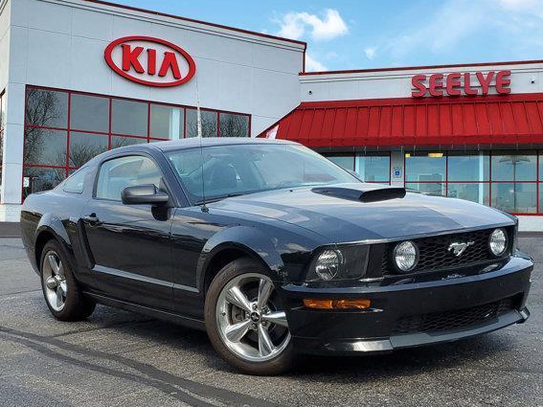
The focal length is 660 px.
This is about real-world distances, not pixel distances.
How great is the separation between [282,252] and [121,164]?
2.38 metres

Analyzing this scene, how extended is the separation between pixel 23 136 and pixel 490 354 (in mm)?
22950

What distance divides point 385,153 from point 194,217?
2338 centimetres

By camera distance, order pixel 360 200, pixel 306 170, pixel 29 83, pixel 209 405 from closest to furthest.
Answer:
1. pixel 209 405
2. pixel 360 200
3. pixel 306 170
4. pixel 29 83

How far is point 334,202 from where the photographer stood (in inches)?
162

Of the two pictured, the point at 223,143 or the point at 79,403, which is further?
the point at 223,143

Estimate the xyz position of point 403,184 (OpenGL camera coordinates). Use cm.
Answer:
(533, 77, -2670)

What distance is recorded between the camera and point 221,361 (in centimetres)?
436

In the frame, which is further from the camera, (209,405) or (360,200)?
(360,200)

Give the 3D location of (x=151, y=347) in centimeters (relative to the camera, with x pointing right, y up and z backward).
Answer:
(-88, -106, -486)

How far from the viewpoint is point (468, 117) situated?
2571 cm

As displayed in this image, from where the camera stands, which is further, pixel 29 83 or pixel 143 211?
pixel 29 83

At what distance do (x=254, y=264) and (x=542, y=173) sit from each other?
24186 mm

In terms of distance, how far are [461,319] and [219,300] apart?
1443mm

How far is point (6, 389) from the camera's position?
3.87m

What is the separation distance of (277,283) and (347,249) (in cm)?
46

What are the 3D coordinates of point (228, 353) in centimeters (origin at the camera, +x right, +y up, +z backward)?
(-26, -91, -402)

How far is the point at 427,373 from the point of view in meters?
3.89

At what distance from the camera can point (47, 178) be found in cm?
2486

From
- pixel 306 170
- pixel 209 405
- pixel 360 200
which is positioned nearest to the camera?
pixel 209 405

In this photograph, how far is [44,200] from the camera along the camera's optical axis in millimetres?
6269

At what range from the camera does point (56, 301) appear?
6026 mm

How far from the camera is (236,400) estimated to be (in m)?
3.50
